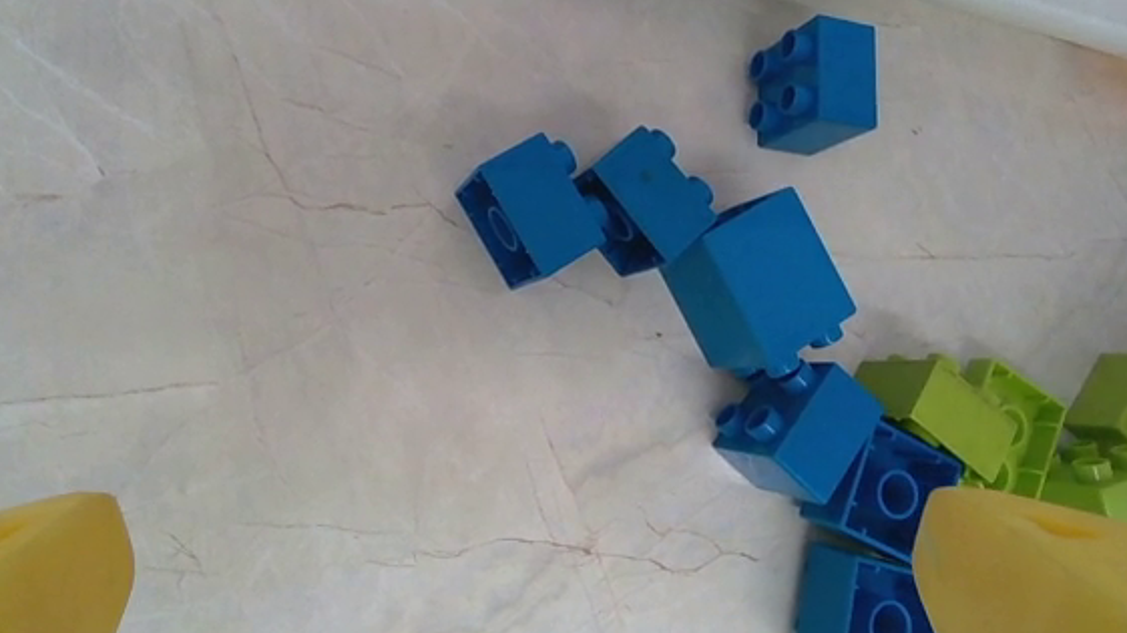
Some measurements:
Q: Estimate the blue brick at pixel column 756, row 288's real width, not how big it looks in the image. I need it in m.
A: Around 0.042 metres
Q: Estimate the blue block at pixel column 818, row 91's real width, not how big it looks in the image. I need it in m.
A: Around 0.035 metres
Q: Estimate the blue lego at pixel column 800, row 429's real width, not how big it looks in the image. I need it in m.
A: Around 0.034 metres
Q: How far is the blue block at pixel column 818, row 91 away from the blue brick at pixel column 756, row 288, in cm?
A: Around 6.0 centimetres
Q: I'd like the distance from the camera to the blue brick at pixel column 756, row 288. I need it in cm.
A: Around 20.3 centimetres
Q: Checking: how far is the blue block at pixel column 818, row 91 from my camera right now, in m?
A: Around 0.219 metres
